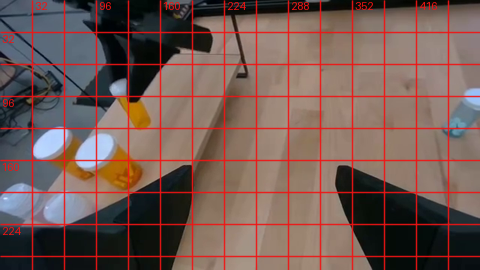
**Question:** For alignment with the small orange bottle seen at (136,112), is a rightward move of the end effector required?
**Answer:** no

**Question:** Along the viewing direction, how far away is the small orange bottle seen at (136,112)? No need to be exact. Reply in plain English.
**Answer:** Relative to the camera, the small orange bottle seen at (136,112) sits at a depth of 29 cm.

